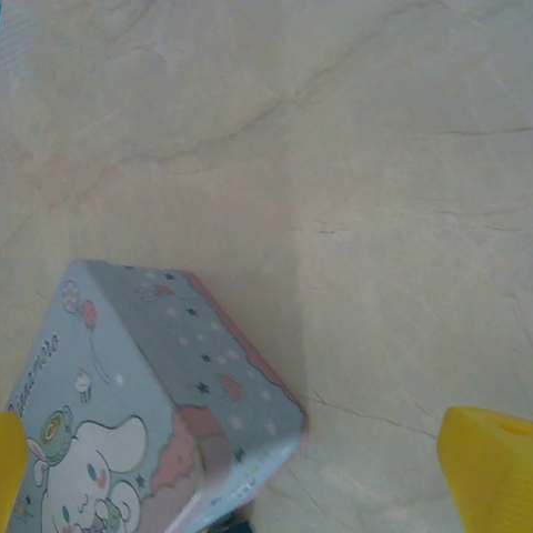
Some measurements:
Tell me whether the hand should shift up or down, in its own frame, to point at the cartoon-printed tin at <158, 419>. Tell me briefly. It's down.
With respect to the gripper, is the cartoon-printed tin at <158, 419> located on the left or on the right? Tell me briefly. Looks like left.
